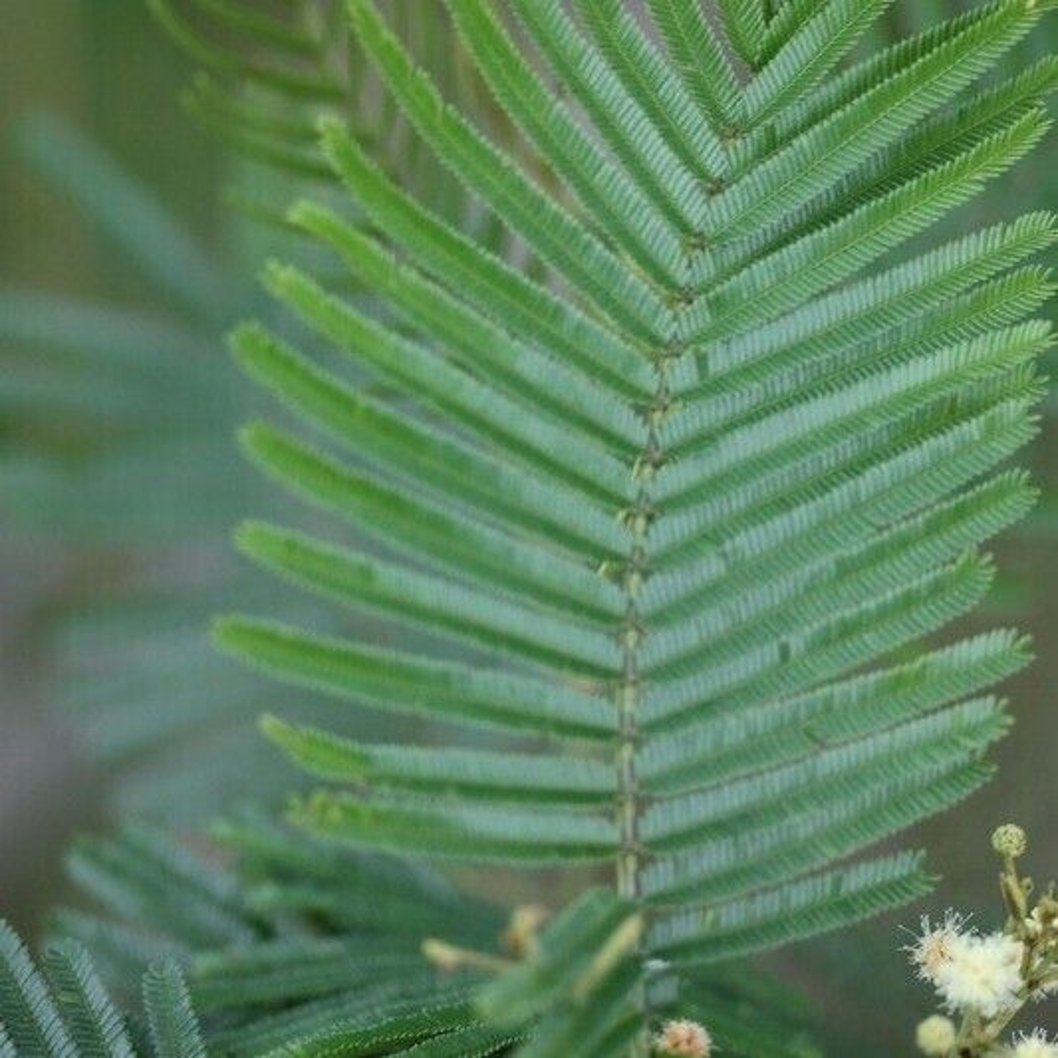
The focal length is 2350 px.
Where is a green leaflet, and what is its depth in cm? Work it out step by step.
Position in the image: (413, 681)
Edges: (215, 634), (608, 725)
Apparent size = √((608 − 215)² + (725 − 634)²) = 403 px
Actual size ≈ 3.3 cm
Depth = focal length × actual size ÷ apparent size = 2350 × 3.3 ÷ 403 = 19.2 cm
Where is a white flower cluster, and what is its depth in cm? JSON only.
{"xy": [969, 967], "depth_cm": 17.5}
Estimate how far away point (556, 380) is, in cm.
19.0
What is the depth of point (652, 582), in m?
0.19
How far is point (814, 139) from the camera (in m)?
0.18
